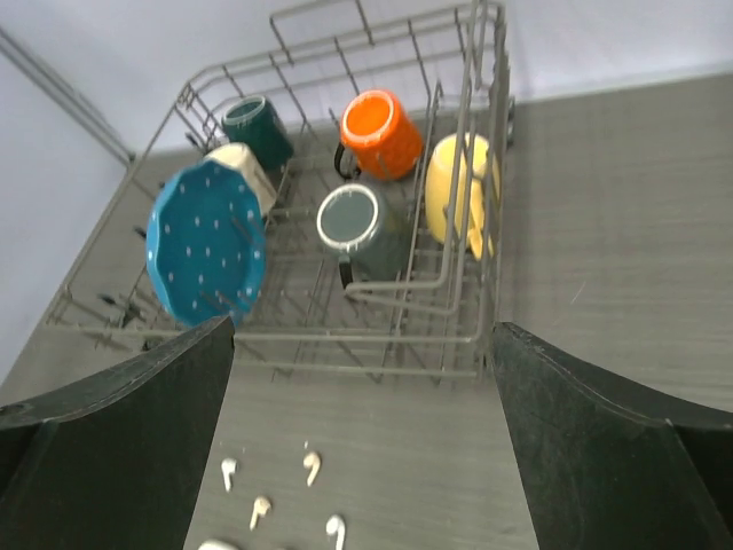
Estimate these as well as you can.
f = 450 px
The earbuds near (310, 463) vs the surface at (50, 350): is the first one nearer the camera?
Yes

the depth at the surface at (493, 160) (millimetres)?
436mm

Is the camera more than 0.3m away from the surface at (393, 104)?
Yes

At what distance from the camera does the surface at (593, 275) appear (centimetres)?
47.8cm

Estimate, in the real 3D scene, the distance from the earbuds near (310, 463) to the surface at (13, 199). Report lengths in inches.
29.2in

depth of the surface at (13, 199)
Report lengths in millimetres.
795mm

